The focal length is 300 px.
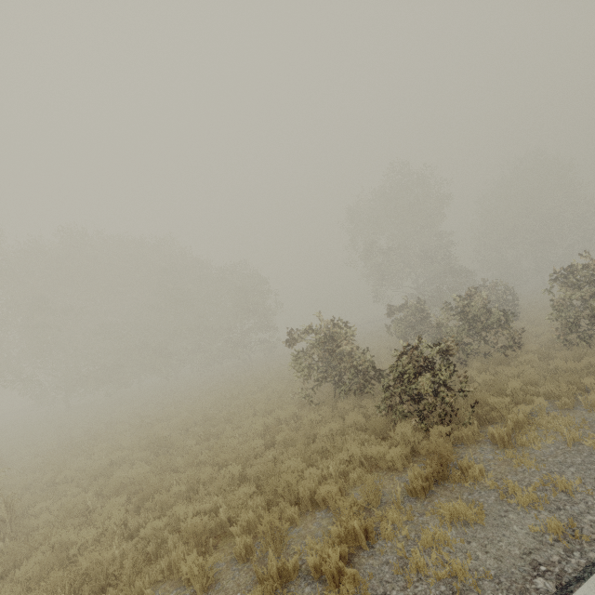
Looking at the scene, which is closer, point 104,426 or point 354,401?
point 354,401

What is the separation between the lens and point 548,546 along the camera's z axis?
3.96 meters

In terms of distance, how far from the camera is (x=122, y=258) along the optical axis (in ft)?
105

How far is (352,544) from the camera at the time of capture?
473cm

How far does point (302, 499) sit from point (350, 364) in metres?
5.47

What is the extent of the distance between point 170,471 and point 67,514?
2600mm

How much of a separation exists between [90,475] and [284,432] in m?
6.67

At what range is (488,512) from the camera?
15.7 ft

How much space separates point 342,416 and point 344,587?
22.4 feet

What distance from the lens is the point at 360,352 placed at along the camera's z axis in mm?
12578

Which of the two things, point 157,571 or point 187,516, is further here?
point 187,516

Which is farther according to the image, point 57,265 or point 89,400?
point 89,400

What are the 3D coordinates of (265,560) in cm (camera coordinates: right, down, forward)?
(-53, 432, 489)

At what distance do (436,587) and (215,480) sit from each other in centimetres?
565

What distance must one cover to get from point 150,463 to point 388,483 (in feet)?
27.9

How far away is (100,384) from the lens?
27.1m

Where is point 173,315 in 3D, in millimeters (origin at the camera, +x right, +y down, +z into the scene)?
(-13083, 1911, 31359)

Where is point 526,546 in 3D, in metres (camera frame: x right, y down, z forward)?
(3.11, 3.38, 4.04)

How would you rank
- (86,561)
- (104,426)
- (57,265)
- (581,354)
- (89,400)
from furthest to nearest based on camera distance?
(89,400) > (57,265) > (104,426) > (581,354) > (86,561)

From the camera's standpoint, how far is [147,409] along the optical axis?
20.6 m

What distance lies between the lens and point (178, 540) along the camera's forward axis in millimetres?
5793

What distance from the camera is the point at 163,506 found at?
6945 millimetres

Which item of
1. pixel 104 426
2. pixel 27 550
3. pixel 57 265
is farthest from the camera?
pixel 57 265
